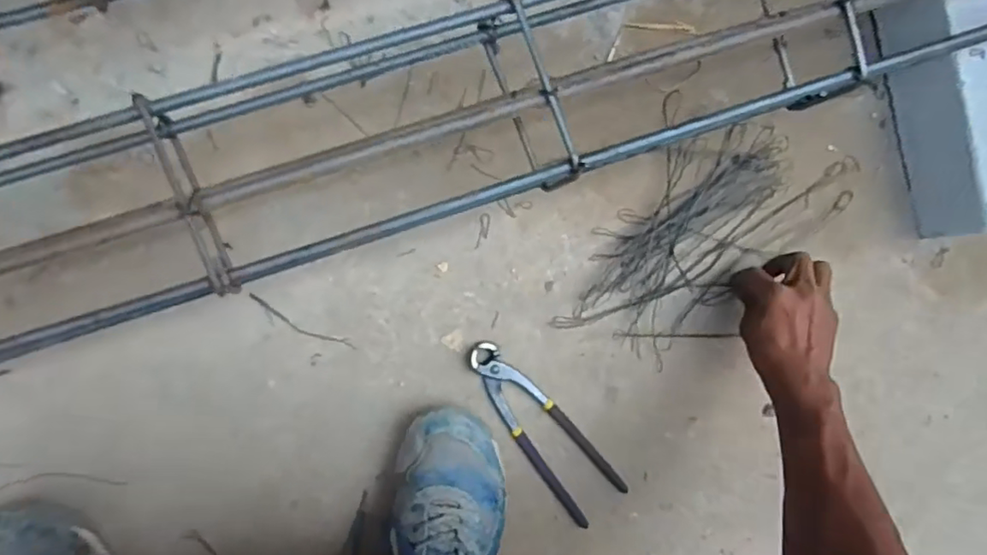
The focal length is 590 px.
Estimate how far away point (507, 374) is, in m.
0.587
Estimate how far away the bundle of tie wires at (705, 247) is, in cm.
59.7
